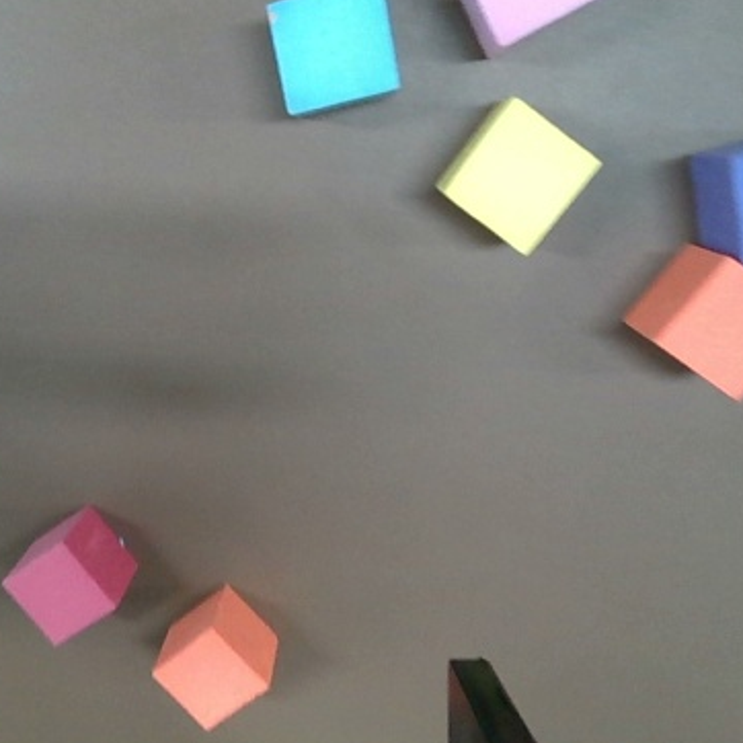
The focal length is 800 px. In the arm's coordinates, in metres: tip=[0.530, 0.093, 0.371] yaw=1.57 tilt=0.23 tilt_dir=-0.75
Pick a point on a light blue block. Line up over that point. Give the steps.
Light blue block: pixel (331, 31)
Where the gripper would land: (338, 312)
Gap right in the image ≈ -0.001 m
Gap up in the image ≈ 0.164 m
Image right, in the arm's axes = (cos(yaw), sin(yaw)) = (cos(1.57), sin(1.57)) = (0.001, 1.000)
Image up, in the arm's axes = (-sin(yaw), cos(yaw)) = (-1.000, 0.001)
Move = gap right * image right + gap up * image up = -0.001 * (0.001, 1.000) + 0.164 * (-1.000, 0.001) = (-0.164, -0.001) m
New position = tip + move = (0.530, 0.093) + (-0.164, -0.001) = (0.366, 0.092) m
Length of the move = sqrt((-0.164)^2 + (-0.001)^2) = 0.164 m
Lined up before moving (within 0.02 m)? 0.164 >= 0.02, so no
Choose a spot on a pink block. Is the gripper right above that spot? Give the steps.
Pink block: pixel (70, 579)
Where the gripper would land: (338, 312)
Gap right in the image ≈ -0.174 m
Gap up in the image ≈ -0.174 m
Image right, in the arm's axes = (cos(yaw), sin(yaw)) = (cos(1.57), sin(1.57)) = (0.001, 1.000)
Image up, in the arm's axes = (-sin(yaw), cos(yaw)) = (-1.000, 0.001)
Move = gap right * image right + gap up * image up = -0.174 * (0.001, 1.000) + (-0.174) * (-1.000, 0.001) = (0.174, -0.174) m
New position = tip + move = (0.530, 0.093) + (0.174, -0.174) = (0.704, -0.081) m
Length of the move = sqrt(0.174^2 + (-0.174)^2) = 0.246 m
Lined up (within 0.02 m)? 0.246 >= 0.02, so no
